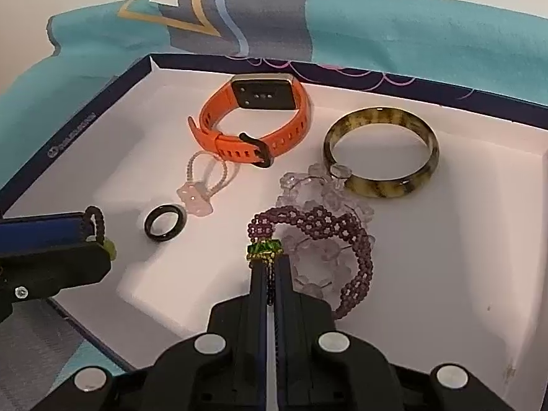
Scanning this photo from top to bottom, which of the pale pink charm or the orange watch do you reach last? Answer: the pale pink charm
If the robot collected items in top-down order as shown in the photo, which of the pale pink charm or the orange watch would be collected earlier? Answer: the orange watch
